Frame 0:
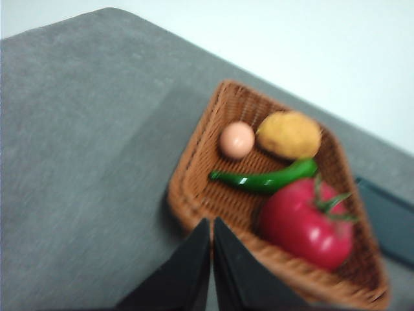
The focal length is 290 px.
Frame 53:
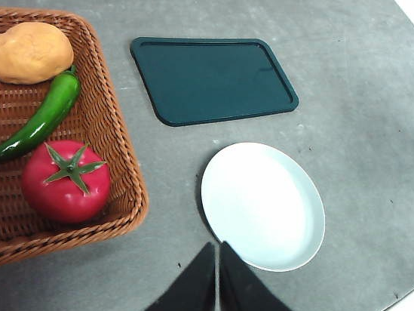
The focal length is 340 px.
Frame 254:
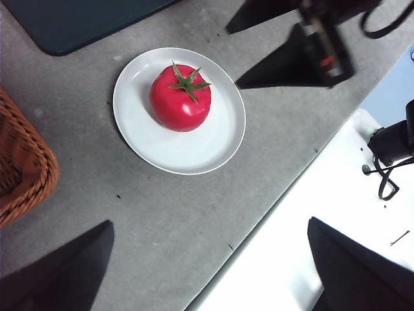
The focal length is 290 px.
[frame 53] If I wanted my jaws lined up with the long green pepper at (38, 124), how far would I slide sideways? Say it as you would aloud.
Left nineteen centimetres
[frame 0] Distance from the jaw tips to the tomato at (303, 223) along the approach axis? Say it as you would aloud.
Ten centimetres
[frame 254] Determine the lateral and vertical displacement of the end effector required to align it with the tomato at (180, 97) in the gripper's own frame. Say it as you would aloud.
Left four centimetres; up one centimetre
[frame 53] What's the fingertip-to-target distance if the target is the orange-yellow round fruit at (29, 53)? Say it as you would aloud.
Thirty-six centimetres
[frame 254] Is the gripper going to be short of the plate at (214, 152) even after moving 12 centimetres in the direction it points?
Yes
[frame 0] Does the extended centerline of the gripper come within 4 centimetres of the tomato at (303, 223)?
No
